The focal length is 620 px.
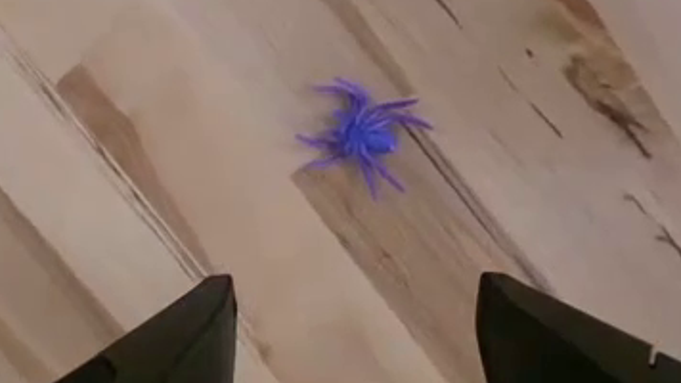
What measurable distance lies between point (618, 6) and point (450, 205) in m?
0.06

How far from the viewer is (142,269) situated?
0.20 metres

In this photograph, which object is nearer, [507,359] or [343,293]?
[507,359]

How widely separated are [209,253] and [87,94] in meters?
0.06

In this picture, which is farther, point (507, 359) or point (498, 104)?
point (498, 104)

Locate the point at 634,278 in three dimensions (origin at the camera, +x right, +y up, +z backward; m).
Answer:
(0.077, -0.023, -0.166)

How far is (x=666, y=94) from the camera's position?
0.15 meters

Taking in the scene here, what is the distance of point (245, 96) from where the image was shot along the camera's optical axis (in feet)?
0.56

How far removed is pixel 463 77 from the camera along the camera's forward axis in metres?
0.16

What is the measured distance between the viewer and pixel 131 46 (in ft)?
0.57

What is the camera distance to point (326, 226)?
0.592 ft

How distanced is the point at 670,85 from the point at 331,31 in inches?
3.19

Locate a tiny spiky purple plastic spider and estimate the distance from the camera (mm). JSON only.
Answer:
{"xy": [360, 136], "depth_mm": 167}

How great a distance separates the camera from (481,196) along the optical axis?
16.7cm

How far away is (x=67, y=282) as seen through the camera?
211mm

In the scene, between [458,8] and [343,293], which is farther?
[343,293]

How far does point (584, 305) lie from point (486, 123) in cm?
5.8

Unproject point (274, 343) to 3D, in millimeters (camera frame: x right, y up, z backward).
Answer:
(-22, -50, -201)
